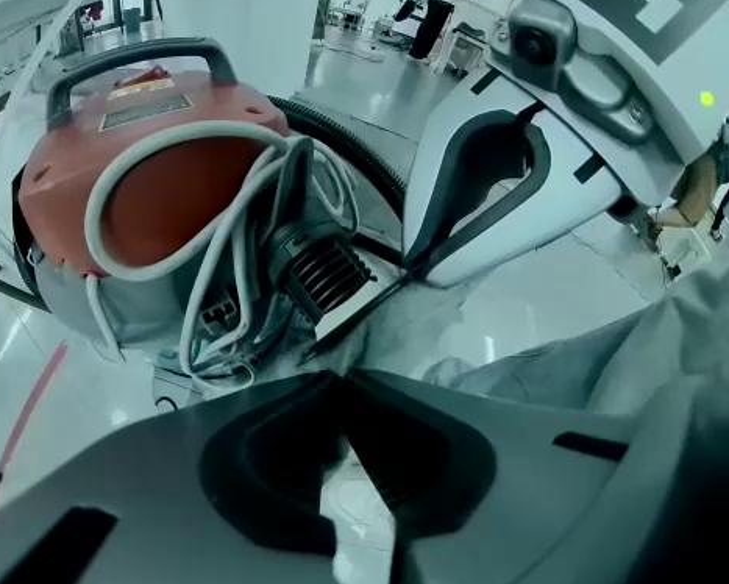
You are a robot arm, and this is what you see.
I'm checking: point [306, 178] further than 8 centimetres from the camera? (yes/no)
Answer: Yes.
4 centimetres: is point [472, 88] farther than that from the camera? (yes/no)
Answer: Yes.
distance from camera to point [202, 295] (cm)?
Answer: 10.8 centimetres.
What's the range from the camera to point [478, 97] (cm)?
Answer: 9.0 centimetres.
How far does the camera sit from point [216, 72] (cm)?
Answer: 11.2 centimetres.
